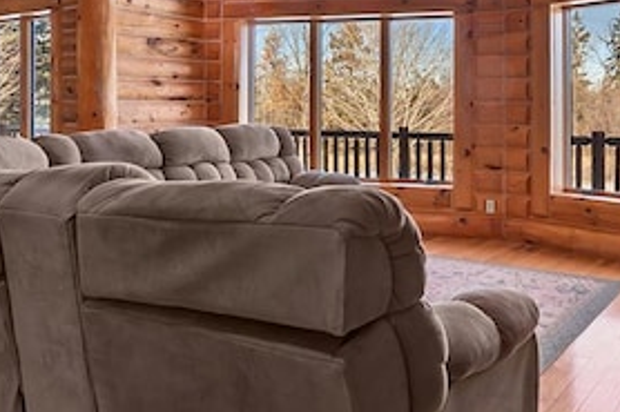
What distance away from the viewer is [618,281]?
446 cm

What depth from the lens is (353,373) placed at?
1.23m

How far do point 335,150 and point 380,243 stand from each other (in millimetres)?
5637

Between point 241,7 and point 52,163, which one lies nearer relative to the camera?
point 52,163

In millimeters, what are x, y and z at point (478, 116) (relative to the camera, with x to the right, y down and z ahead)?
(1462, -771, 5883)

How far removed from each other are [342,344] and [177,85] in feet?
20.6

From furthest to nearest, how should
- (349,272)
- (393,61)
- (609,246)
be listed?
(393,61)
(609,246)
(349,272)

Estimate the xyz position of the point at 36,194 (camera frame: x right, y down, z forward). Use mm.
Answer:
(-631, -35, 1748)

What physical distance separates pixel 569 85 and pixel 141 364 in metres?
4.79

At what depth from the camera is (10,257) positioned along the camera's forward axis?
72.0 inches

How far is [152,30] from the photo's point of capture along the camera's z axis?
6935mm

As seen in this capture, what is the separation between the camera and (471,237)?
601cm

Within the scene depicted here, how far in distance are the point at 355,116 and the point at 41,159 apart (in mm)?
3601

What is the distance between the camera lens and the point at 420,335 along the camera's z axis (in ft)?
4.33

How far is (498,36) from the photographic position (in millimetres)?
5637

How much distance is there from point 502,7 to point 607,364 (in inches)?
135

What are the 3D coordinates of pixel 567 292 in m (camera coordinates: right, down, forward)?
(1.58, 0.53, 4.22)

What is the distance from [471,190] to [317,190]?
4905 millimetres

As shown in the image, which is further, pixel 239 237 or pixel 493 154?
pixel 493 154

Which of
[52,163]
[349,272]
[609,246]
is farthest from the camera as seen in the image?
[609,246]

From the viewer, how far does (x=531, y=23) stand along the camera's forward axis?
5.44 m

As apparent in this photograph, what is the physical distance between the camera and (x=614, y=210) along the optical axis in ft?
16.7

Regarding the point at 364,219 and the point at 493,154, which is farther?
the point at 493,154
